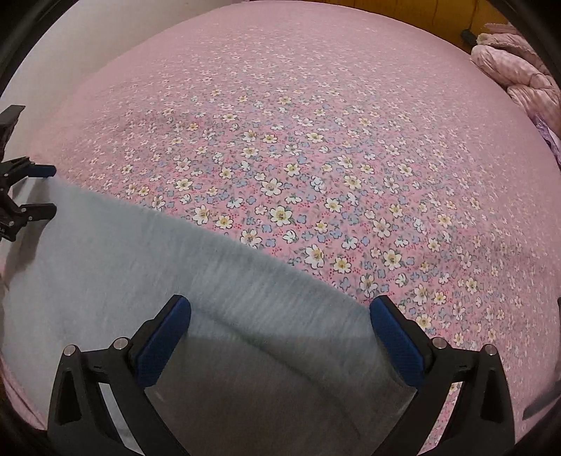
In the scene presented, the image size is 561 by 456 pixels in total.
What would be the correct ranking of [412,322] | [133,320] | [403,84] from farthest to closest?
[403,84] → [133,320] → [412,322]

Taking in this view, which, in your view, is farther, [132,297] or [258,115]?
[258,115]

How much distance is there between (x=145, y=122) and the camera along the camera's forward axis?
0.593 feet

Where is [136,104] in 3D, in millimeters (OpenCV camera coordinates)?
(-193, -179, 197)

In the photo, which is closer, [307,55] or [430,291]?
[430,291]

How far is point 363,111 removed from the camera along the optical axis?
0.169 meters

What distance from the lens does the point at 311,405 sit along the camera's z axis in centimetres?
8.7

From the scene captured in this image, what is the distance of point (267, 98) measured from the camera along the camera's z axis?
7.01 inches

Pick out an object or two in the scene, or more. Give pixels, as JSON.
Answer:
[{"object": "pink quilt", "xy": [515, 70]}]

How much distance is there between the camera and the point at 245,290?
0.109 metres

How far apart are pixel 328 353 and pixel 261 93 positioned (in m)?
0.225

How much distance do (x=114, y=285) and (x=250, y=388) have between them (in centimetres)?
11.0

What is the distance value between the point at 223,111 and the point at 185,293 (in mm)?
164

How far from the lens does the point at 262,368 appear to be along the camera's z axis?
0.312 ft

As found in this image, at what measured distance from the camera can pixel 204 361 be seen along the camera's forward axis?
0.096 meters

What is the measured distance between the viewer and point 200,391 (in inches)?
3.52

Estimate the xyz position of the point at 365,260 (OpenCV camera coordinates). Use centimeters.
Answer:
(5.0, 1.3, 12.1)

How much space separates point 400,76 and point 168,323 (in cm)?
36.0
